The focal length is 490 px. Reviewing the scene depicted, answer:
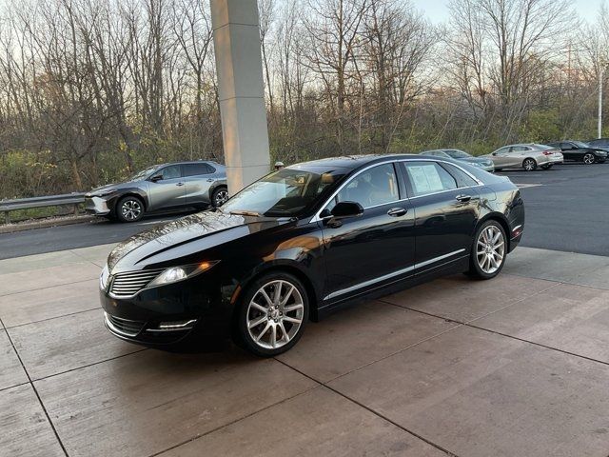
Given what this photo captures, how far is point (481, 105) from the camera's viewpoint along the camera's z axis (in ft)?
127

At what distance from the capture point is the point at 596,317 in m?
4.40

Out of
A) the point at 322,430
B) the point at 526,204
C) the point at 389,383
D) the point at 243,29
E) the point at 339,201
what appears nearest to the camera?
the point at 322,430

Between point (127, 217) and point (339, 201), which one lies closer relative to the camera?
point (339, 201)

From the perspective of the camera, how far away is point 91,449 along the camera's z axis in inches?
114

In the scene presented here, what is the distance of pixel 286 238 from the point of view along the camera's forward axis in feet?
13.2

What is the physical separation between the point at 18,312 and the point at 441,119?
105 feet

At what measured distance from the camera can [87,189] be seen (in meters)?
18.5

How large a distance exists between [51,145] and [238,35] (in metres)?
13.5

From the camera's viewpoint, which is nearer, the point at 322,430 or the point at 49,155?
the point at 322,430

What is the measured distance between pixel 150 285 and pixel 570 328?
349 centimetres

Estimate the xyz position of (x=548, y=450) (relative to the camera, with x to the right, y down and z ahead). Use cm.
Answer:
(131, 119, 262)

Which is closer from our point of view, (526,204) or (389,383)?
(389,383)

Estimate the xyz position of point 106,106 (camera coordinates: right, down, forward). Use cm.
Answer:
(-776, -478, 1912)

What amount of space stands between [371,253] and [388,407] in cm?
167

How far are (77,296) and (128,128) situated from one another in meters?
15.0

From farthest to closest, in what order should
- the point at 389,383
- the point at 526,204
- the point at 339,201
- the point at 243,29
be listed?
1. the point at 526,204
2. the point at 243,29
3. the point at 339,201
4. the point at 389,383

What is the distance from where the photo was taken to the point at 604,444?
8.71 feet

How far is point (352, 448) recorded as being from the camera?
2744mm

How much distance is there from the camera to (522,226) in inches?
243

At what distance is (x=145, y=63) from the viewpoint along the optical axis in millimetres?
21141

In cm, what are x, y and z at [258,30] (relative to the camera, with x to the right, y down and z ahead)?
(-76, -326, 808)

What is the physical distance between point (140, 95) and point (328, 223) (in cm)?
1896
